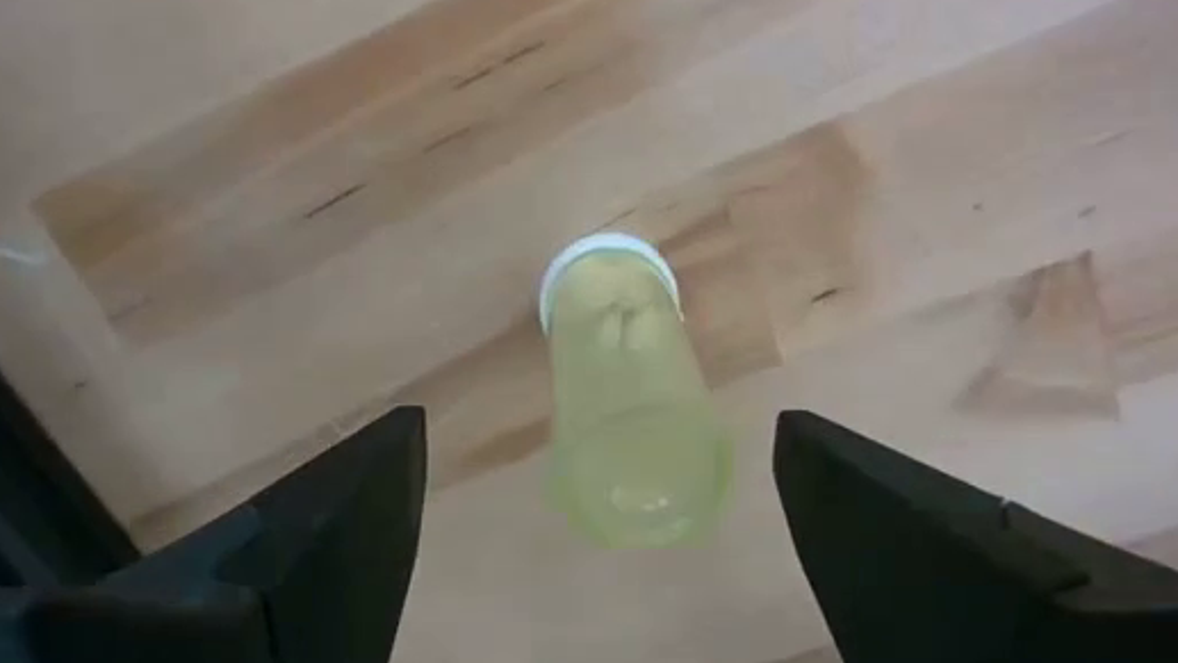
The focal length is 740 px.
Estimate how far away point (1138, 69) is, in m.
0.129
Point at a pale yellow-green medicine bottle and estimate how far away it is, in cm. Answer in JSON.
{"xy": [639, 436], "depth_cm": 9.5}
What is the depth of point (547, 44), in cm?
13.0
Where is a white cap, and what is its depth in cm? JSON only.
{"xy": [609, 242], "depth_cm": 14.2}
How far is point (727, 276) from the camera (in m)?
0.146
